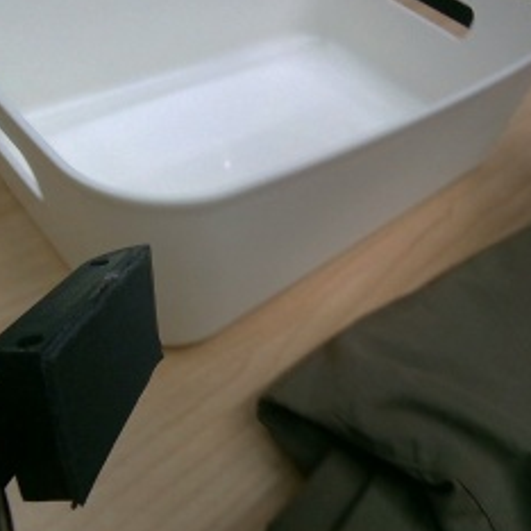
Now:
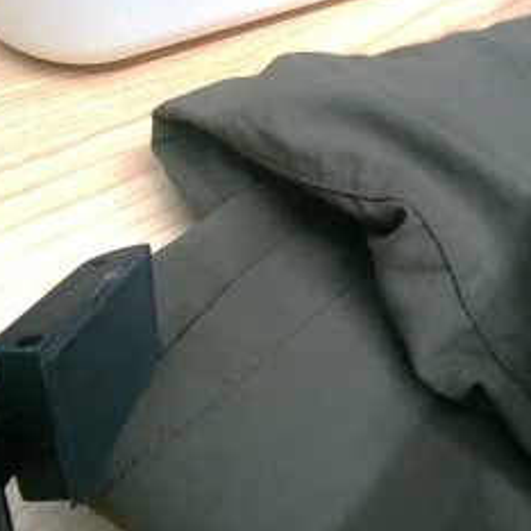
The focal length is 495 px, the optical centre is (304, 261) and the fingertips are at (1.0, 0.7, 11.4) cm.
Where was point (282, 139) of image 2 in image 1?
[363, 431]
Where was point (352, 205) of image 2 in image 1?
[416, 474]
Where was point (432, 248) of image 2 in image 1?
[472, 502]
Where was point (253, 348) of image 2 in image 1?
out of view
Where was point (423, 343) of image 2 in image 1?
out of view
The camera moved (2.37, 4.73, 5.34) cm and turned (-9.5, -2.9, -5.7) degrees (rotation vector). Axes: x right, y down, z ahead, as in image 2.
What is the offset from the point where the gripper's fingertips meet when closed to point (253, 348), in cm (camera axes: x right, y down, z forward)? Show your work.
Same point in image 1: out of view, so can't triangulate
Depth by eye ≈ 9.7 cm
Right of the camera = (x − centre x) × depth / focal length = (253 − 304) × 9.7 / 495 = -1.0 cm
Down from the camera = (y − centre y) × depth / focal length = (348 − 261) × 9.7 / 495 = 1.7 cm
Offset = (right, down, depth) − fingertips = (-1.0, 1.7, 9.7) − (1.0, 0.7, 11.4) = (-2.0, 1.0, -1.7) cm
If I closed now, would that point be between the fingertips? yes
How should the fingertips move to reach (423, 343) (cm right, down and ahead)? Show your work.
Same point in image 1: out of view, so can't triangulate
Depth by eye ≈ 9.6 cm
Right of the camera = (x − centre x) × depth / focal length = (423 − 304) × 9.6 / 495 = 2.3 cm
Down from the camera = (y − centre y) × depth / focal length = (343 − 261) × 9.6 / 495 = 1.6 cm
Offset = (right, down, depth) − fingertips = (2.3, 1.6, 9.6) − (1.0, 0.7, 11.4) = (1.3, 0.9, -1.8) cm
If I closed now, would that point be between the fingertips? yes
